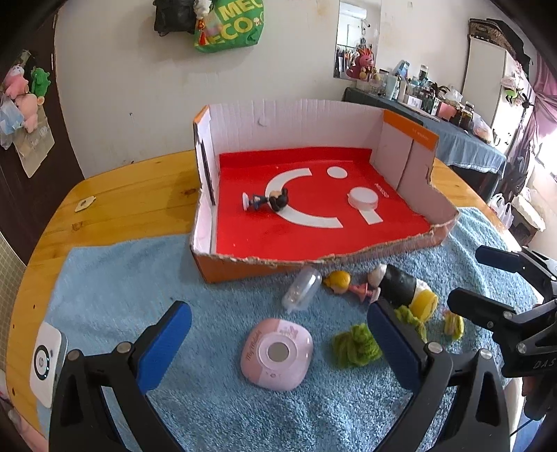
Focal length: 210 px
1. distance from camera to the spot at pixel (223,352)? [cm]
14.3 centimeters
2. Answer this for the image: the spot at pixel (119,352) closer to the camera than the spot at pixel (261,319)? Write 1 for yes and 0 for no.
1
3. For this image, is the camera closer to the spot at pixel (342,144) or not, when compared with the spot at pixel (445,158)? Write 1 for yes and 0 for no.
1
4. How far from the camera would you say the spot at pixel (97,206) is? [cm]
27.4 centimeters
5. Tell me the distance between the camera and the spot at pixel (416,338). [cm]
6.8 centimeters
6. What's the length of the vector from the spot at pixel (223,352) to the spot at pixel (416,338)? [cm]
13.1 centimeters
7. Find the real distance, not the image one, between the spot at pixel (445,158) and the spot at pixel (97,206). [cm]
126.3 centimeters
